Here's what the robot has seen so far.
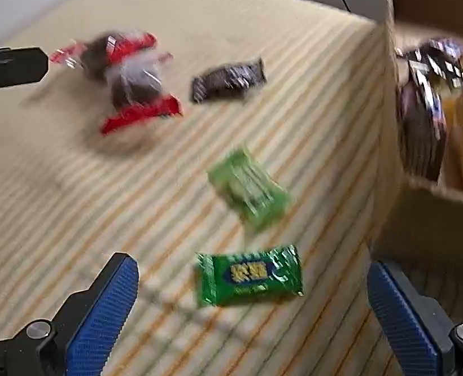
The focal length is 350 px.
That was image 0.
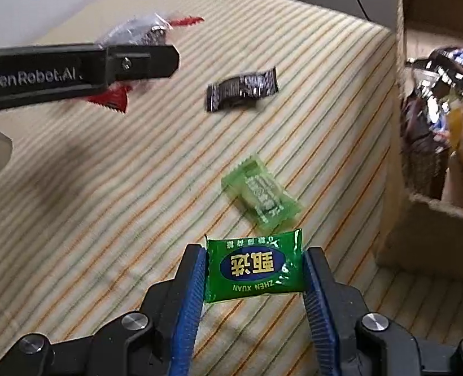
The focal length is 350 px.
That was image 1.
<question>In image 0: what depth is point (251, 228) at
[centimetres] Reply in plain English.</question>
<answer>In camera coordinates, point (251, 228) has a depth of 17.0 centimeters.</answer>
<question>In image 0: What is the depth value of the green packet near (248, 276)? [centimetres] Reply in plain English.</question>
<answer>The green packet near (248, 276) sits 15.1 centimeters from the camera.</answer>
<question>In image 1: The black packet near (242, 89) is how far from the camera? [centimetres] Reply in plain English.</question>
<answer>In camera coordinates, the black packet near (242, 89) has a depth of 22.8 centimeters.</answer>
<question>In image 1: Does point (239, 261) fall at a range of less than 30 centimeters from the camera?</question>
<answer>Yep.</answer>
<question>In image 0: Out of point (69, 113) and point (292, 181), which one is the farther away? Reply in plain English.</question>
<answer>Of point (69, 113) and point (292, 181), the camera is farther from point (69, 113).</answer>
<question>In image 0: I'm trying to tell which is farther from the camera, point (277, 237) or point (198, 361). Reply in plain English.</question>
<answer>Ranking point (277, 237) and point (198, 361) by depth, the farther comes out as point (277, 237).</answer>
